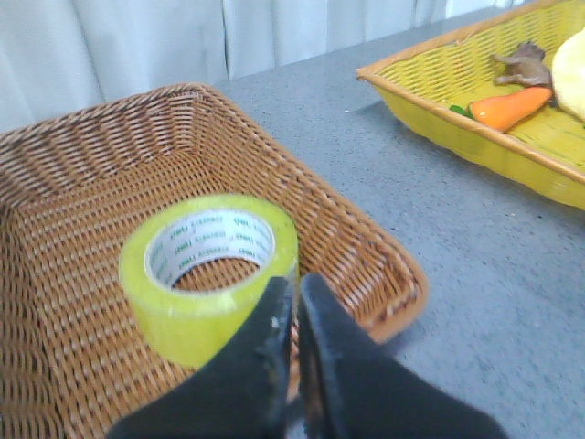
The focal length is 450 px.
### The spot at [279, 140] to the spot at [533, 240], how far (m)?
approximately 0.265m

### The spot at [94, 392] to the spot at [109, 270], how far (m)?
approximately 0.097m

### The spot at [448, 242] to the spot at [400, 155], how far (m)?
approximately 0.128m

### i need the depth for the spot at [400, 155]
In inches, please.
approximately 18.3in

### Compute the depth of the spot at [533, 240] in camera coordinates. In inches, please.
approximately 14.4in

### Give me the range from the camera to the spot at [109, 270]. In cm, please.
approximately 33.8cm

